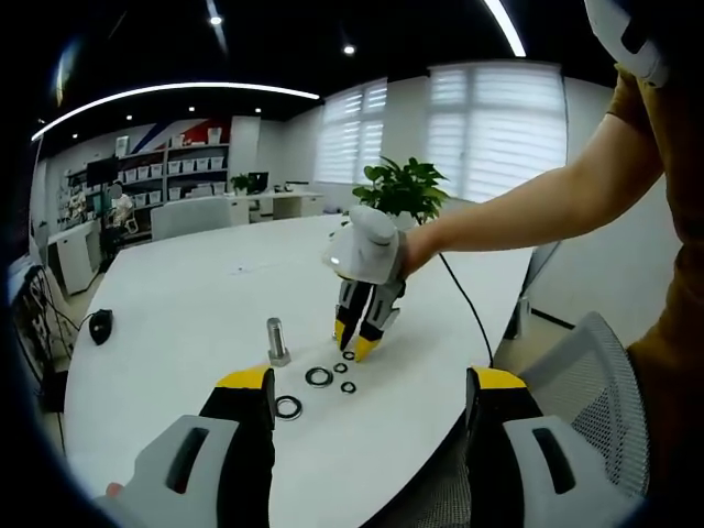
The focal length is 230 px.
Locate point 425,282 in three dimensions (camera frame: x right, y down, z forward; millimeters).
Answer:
(167, 33, 604)

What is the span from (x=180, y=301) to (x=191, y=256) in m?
0.312

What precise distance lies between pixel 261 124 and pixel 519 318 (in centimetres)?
524.0

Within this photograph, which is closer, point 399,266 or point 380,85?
point 399,266

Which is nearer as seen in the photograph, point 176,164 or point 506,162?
point 506,162

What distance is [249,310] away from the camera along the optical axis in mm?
397

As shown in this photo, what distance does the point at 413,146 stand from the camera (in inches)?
94.48

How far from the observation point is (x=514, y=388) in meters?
0.077

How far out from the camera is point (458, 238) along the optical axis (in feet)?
0.871

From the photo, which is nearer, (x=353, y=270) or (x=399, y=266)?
(x=353, y=270)

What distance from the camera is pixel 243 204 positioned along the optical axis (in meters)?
2.339

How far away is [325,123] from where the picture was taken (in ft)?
11.359

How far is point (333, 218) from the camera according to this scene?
1383 millimetres

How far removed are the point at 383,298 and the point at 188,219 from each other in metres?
1.059

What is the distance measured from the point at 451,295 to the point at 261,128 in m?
5.070

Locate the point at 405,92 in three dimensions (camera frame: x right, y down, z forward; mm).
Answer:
(538, -2213, 2271)

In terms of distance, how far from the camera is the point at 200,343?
28.8 cm

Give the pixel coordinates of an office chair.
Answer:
(594, 374)
